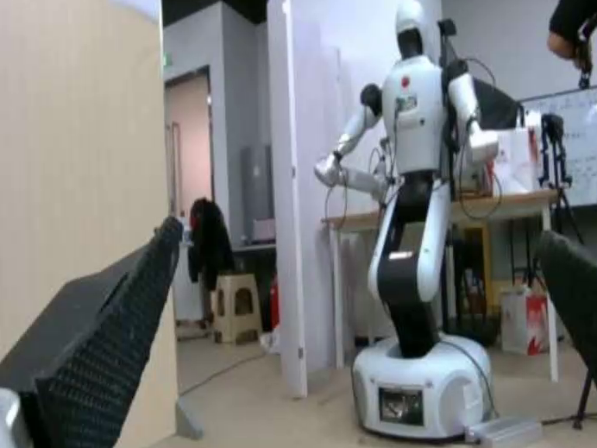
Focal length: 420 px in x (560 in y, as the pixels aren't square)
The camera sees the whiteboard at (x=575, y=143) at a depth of 3.787 metres.
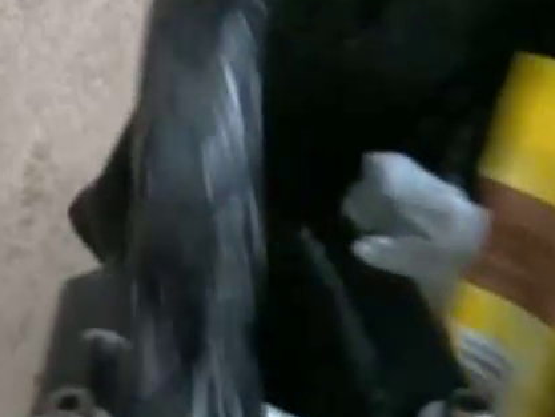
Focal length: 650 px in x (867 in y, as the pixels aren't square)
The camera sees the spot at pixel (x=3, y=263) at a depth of 0.355 metres.
